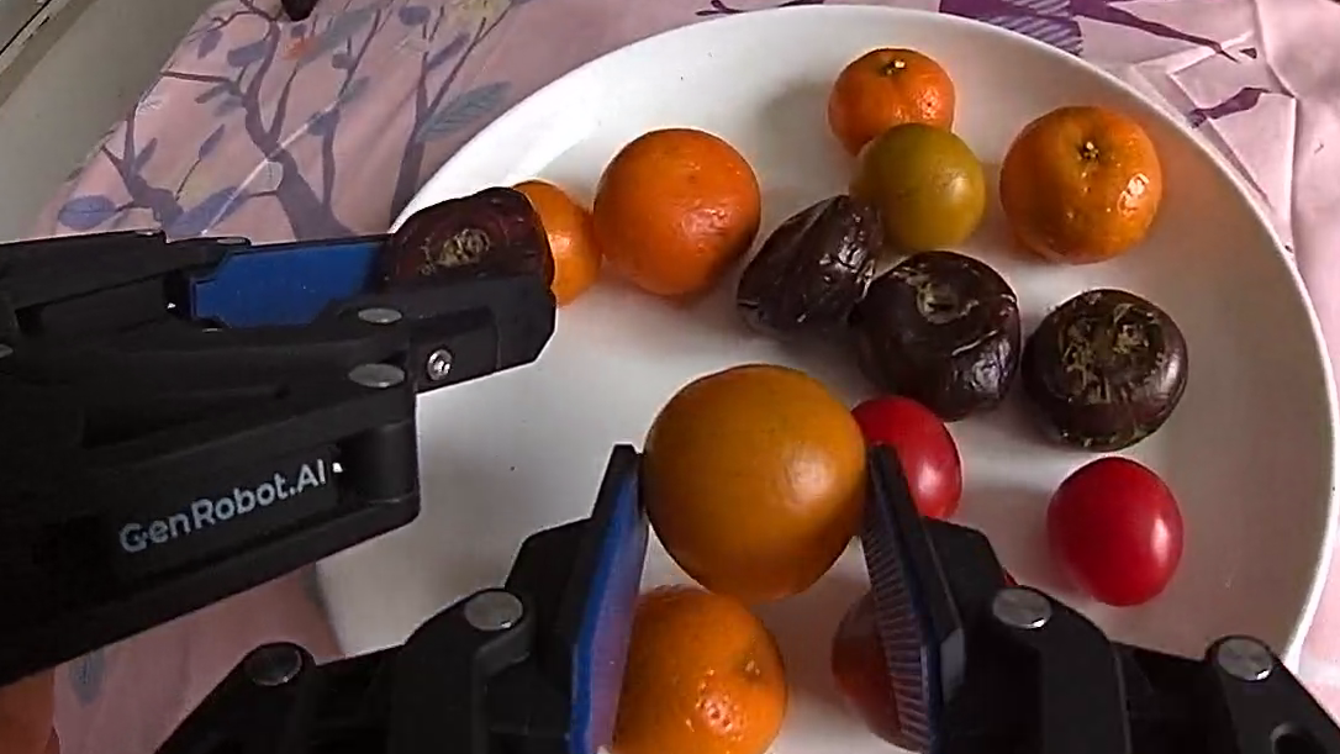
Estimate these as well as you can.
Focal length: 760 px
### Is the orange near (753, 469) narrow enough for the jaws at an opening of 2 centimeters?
No.

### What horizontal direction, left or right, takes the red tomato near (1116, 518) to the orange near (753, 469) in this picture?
Left.

